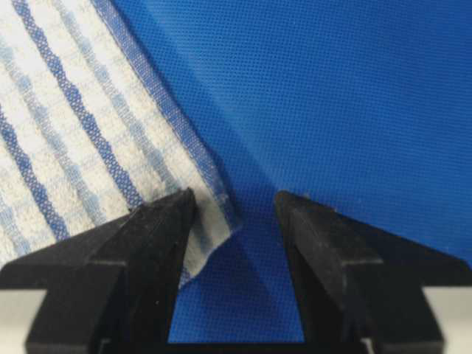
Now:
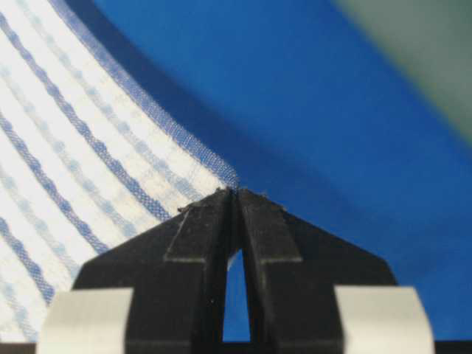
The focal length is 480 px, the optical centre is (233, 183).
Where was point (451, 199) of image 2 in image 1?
out of view
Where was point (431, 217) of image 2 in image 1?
out of view
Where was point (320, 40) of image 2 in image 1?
out of view
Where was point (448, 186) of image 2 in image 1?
out of view
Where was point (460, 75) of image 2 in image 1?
out of view
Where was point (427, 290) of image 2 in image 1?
out of view
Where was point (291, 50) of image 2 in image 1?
out of view
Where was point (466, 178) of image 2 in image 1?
out of view
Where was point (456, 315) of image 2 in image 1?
out of view
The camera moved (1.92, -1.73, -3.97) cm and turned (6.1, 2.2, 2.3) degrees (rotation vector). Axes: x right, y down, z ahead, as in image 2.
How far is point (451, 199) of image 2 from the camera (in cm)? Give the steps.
In image 1: out of view, so can't triangulate
Depth by eye ≈ 22.6 cm
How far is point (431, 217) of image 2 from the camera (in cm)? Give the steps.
In image 1: out of view, so can't triangulate
Depth by eye ≈ 22.4 cm
